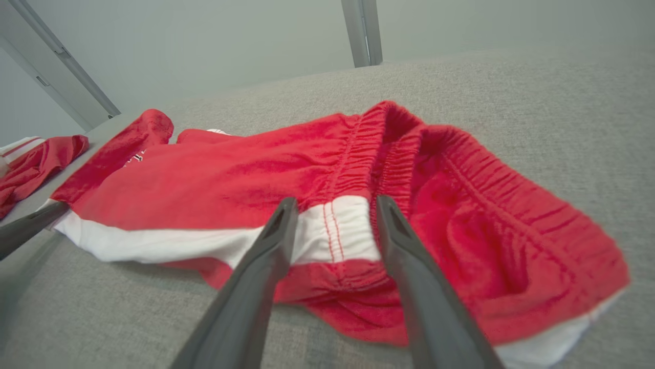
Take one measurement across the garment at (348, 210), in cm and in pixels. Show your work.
Real span: about 10.5 cm
Opposite edges: (317, 315), (382, 102)
Span in pixels = sqrt((382 - 317)^2 + (315 - 102)^2) = 223 px
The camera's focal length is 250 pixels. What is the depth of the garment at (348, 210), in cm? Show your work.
Depth = focal length * real span / span in pixels = 250 * 10.5 / 223 = 11.8 cm
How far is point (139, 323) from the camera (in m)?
0.138
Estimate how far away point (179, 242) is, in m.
0.124
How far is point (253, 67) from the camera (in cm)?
70.8
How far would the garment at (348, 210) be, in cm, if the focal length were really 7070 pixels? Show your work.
Depth = focal length * real span / span in pixels = 7070 * 10.5 / 223 = 332.9 cm
